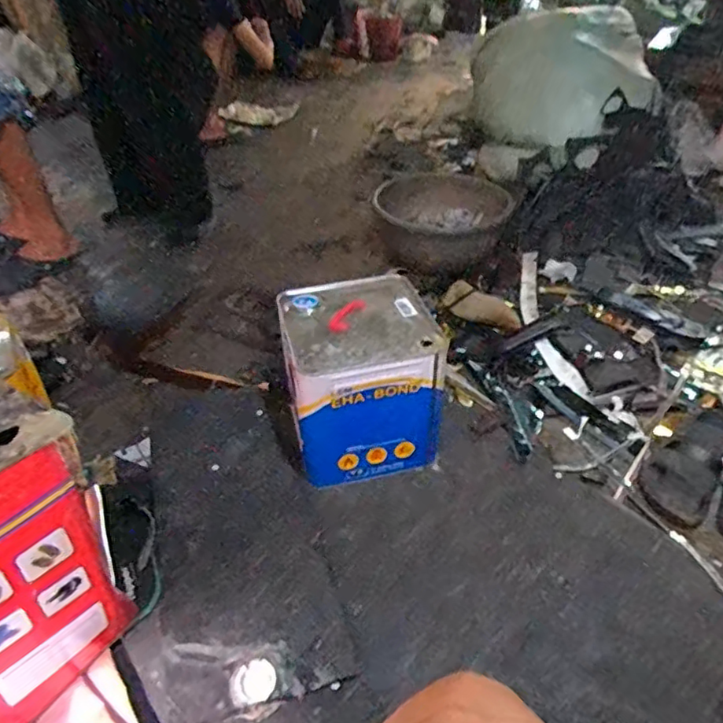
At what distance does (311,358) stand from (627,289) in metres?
0.944

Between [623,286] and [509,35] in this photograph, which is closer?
[623,286]

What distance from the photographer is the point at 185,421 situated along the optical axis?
3.647ft

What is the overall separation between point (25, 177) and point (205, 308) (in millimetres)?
728

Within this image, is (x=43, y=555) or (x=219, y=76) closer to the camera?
(x=43, y=555)

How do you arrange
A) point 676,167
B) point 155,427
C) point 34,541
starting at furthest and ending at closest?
point 676,167 > point 155,427 > point 34,541

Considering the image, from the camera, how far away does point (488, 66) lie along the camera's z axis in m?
1.842

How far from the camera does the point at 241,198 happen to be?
157.8cm

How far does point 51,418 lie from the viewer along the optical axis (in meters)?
0.581

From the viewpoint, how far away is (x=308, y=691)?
71.7cm

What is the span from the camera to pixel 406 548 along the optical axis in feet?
2.902

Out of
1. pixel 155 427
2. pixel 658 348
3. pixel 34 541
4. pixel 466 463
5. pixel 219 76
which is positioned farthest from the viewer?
pixel 219 76

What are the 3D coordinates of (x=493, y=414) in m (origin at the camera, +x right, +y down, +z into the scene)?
(0.252, 0.101, 1.087)

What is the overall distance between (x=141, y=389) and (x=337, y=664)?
72.4 centimetres

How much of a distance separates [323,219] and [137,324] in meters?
0.584

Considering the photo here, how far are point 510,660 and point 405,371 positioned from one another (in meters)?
0.419

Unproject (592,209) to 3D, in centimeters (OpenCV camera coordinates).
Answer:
(65.3, -42.8, 162.2)

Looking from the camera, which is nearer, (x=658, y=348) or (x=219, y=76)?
(x=658, y=348)

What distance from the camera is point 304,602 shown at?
81.6 cm

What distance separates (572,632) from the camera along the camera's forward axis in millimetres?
777

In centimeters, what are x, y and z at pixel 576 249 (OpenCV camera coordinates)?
(57.7, -29.9, 154.0)

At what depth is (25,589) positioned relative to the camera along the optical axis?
1.899 feet

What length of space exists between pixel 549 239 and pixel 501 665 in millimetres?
1153
